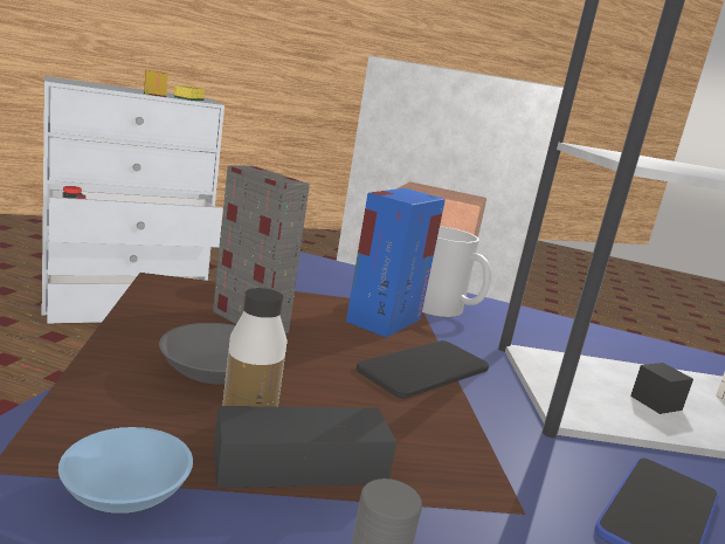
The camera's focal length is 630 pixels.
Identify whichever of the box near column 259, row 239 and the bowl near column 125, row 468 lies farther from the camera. The box.
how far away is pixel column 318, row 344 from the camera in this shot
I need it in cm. About 71.4 centimetres.
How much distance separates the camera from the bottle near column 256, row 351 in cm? About 48.0 centimetres.
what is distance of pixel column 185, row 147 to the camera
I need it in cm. About 228.1 centimetres.
